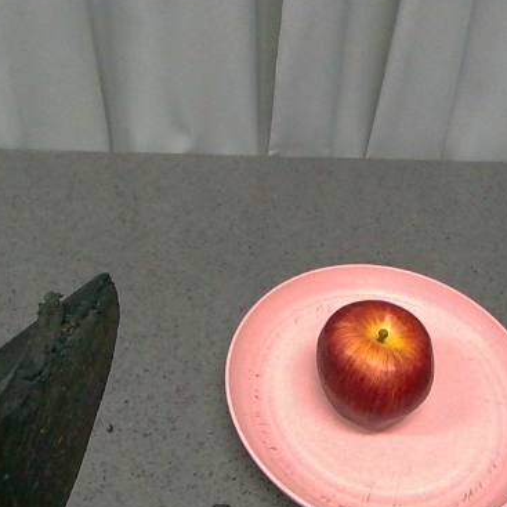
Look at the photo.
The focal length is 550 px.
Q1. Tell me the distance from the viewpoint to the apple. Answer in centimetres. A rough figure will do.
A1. around 36 cm

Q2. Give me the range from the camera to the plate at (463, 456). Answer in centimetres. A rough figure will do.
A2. around 37 cm

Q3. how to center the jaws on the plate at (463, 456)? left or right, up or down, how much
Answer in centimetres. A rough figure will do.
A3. right 11 cm / down 27 cm

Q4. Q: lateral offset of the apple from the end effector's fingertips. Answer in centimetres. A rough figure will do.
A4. right 4 cm

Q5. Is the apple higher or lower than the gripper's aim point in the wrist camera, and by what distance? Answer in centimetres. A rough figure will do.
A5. down 20 cm

